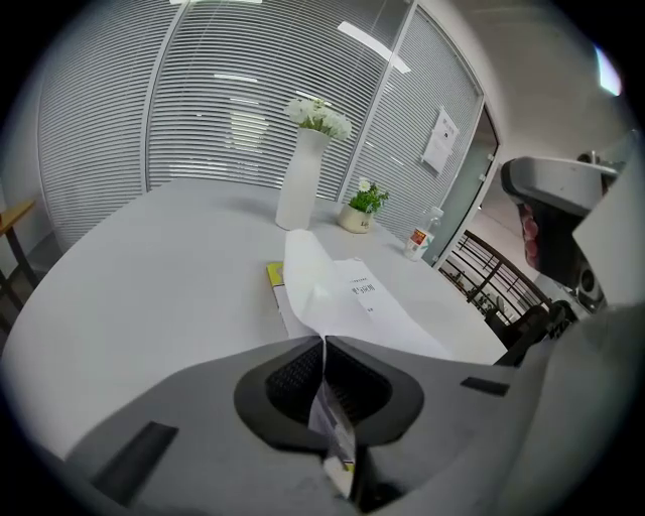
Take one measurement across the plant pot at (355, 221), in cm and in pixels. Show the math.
Real size ≈ 12.4 cm
Edge pixels: (338, 214), (370, 226)
Size in the image = √((370 - 338)² + (226 - 214)²) = 34 px
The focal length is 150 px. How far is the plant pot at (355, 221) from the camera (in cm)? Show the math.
Depth = focal length · real size / size in the image = 150 · 12.4 / 34 = 54.7 cm
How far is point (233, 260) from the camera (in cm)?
23.3
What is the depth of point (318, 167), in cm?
32.9
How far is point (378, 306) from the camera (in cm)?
22.6
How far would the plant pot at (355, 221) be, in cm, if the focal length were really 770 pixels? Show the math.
Depth = focal length · real size / size in the image = 770 · 12.4 / 34 = 280.8 cm
